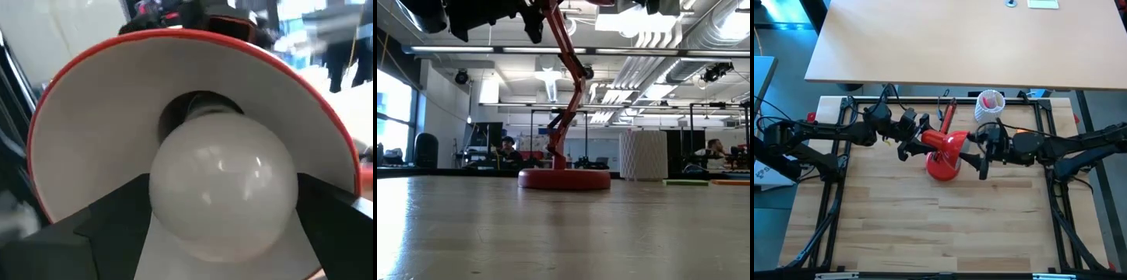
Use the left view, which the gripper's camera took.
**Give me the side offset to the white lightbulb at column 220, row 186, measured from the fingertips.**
0.2 in left

